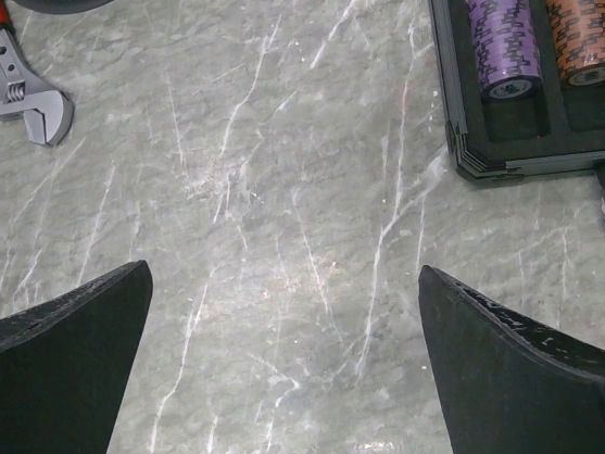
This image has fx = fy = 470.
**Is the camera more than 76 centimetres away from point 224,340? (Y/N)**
N

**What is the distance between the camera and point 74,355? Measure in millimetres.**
That's 100 millimetres.

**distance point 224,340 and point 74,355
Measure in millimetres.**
~268 millimetres

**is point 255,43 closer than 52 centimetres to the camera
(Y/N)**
Y

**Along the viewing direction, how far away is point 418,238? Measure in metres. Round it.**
0.35 metres or so.

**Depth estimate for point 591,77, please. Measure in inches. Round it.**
12 inches.

